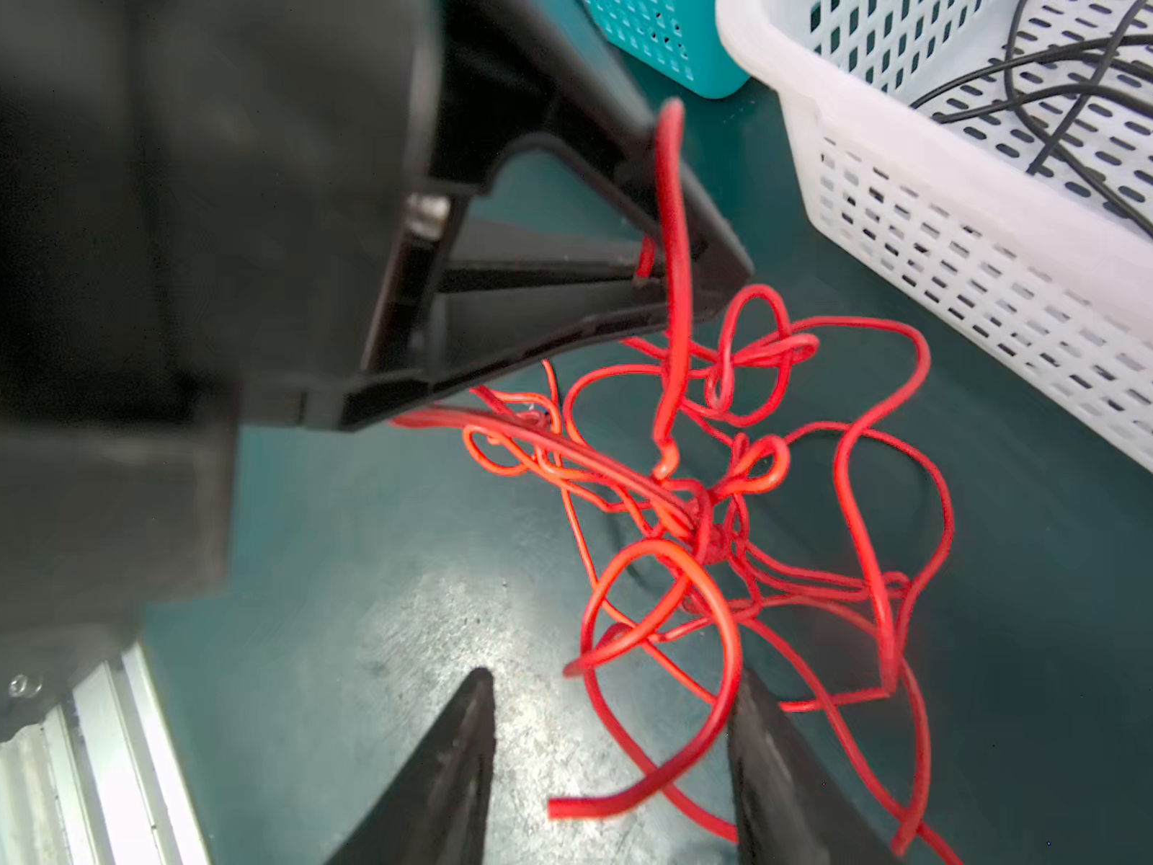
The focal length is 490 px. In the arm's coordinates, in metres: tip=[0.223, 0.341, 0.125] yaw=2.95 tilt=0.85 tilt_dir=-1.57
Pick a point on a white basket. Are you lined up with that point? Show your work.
White basket: pixel (1120, 355)
Going straight down, the gripper lands at: (662, 654)
Offset right in the picture ~ 0.140 m
Offset up in the picture ~ 0.077 m
Picture right, in the arm's axes = (cos(yaw), sin(yaw)) = (cos(2.95), sin(2.95)) = (-0.982, 0.190)
Picture up, in the arm's axes = (-sin(yaw), cos(yaw)) = (-0.190, -0.982)
Move = offset right * picture right + offset up * picture up = 0.140 * (-0.982, 0.190) + 0.077 * (-0.190, -0.982) = (-0.152, -0.049) m
New position = tip + move = (0.223, 0.341) + (-0.152, -0.049) = (0.071, 0.292) m
Length of the move = sqrt((-0.152)**2 + (-0.049)**2) = 0.160 m
Lined up (within 0.02 m)? 0.160 >= 0.02, so no
